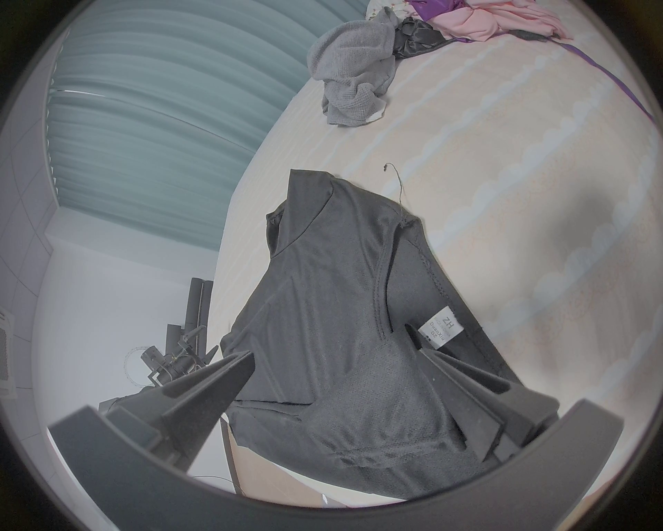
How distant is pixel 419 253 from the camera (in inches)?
5.35

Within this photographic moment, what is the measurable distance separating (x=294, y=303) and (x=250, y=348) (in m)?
0.185

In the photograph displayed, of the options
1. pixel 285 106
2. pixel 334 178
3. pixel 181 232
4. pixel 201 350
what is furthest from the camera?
pixel 181 232

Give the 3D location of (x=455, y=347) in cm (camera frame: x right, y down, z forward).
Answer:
(8.3, 5.5, 9.9)

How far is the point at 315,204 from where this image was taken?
24.9cm

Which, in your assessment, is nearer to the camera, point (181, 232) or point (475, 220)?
point (475, 220)

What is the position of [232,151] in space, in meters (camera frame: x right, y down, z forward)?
(-0.830, -0.956, 1.225)

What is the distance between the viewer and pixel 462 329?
0.100 metres

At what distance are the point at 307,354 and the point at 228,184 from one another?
72.84 inches

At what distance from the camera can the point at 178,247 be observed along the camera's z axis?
201.9 centimetres

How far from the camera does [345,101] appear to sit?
0.646 ft

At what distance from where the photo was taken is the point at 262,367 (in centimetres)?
27.9

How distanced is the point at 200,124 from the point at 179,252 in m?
1.757

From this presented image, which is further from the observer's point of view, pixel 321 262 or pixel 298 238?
pixel 298 238

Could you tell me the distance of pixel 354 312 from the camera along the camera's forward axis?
16.8 centimetres

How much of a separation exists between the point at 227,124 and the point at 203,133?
0.726 feet

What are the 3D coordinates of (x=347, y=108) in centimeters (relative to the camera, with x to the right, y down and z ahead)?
(2.3, -22.1, 20.2)

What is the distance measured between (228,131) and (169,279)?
1913 millimetres

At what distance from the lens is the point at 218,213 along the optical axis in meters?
1.790

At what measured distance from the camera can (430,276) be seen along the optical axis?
126 millimetres

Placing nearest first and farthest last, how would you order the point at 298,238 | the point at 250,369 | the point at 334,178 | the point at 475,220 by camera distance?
the point at 250,369 < the point at 475,220 < the point at 334,178 < the point at 298,238

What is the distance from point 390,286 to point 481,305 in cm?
7.3
